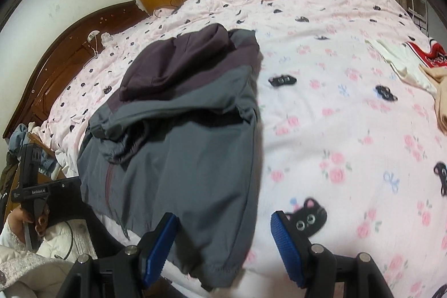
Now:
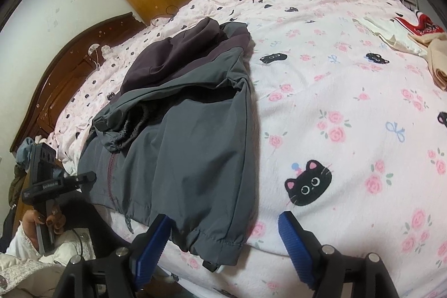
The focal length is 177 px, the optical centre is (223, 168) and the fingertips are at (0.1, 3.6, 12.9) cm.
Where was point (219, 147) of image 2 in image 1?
[223, 187]
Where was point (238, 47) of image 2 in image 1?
[247, 66]
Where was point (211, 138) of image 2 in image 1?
[216, 173]
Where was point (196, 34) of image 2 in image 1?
[203, 44]
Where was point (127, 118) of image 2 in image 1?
[127, 132]
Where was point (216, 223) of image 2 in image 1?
[216, 254]
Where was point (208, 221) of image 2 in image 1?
[208, 252]
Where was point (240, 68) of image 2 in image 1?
[248, 93]
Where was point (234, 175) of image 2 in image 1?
[236, 215]
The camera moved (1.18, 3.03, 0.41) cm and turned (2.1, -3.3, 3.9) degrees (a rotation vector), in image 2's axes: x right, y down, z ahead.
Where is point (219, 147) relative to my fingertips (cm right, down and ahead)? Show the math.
In image 1: (223, 187)
Lens distortion: small
Corrected for the turn = (223, 187) rotated by (-2.1, 3.3, -3.9) degrees = (235, 193)
Shift in y = 193 − 147 = 46 px
Pixels from centre = 193 − 168 = 25 px
Depth = (focal length × move down − pixels from centre × move ahead) ÷ shift = (177 × 3.03 − 25 × 0.41) ÷ 46 = (536.31 − 10.25) ÷ 46 = 526.06 ÷ 46 = 11.4 cm
Right of the camera = (x − centre x) × depth ÷ focal length = (219 − 223) × 11.4 ÷ 177 = -0.3 cm
Down from the camera = (y − centre y) × depth ÷ focal length = (147 − 168) × 11.4 ÷ 177 = -1.4 cm
From the fingertips = (right, down, depth) − fingertips = (-0.3, -1.4, 11.4) − (0.1, 3.6, 12.9) = (-0.4, -5.0, -1.5) cm
Would the fingertips close on that exact spot? no
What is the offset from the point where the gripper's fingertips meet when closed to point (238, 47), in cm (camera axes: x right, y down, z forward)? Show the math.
In image 1: (247, 66)
Lens distortion: too large to triangulate
Depth ≈ 17.0 cm
Right of the camera ≈ 1.7 cm
Down from the camera ≈ -14.1 cm
From the fingertips = (right, down, depth) − fingertips = (1.7, -14.1, 17.0) − (0.1, 3.6, 12.9) = (1.6, -17.7, 4.1) cm
Would the fingertips close on that exact spot? no
